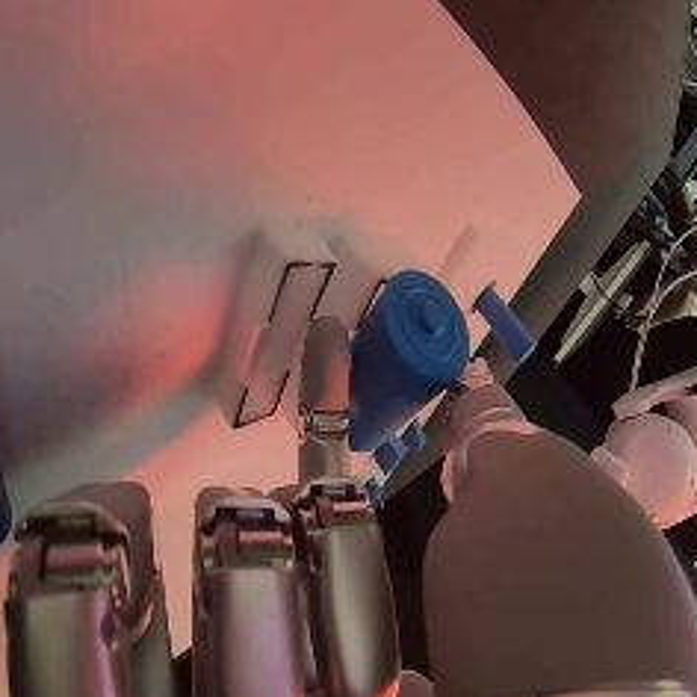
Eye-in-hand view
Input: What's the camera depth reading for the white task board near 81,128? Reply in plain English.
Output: I'd say 6 cm.
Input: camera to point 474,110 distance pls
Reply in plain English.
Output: The camera is 13 cm from point 474,110.
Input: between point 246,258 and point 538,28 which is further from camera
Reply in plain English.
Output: It's point 538,28.
